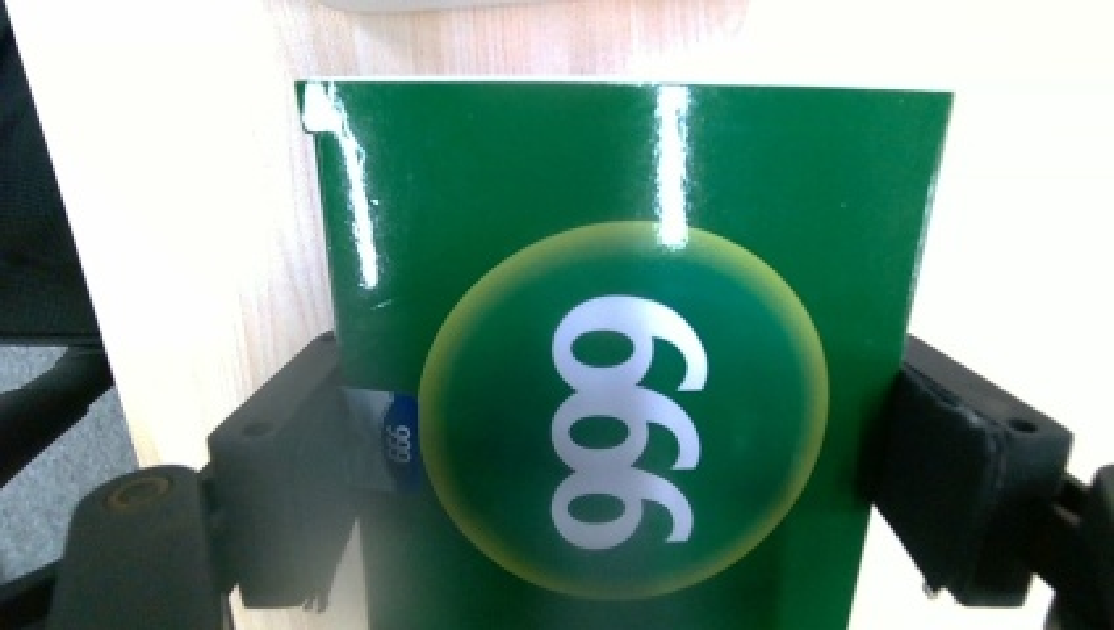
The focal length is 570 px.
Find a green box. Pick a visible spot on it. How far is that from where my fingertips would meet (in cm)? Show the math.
Where the fingertips would meet: at (601, 347), depth ≈ 11.2 cm
Green box: at (618, 263), depth ≈ 7.1 cm
Ahead = object depth - fingertip depth = 7.1 - 11.2 = -4.1 cm
Right of the fingertips ≈ -0.1 cm
Down from the fingertips ≈ -1.3 cm
Total distance = √(ahead² + right² + down²) = √((-4.1)² + (-0.1)² + (-1.3)²) = 4.3 cm
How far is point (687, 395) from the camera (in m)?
0.07
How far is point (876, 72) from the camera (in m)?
0.19
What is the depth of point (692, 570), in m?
0.08
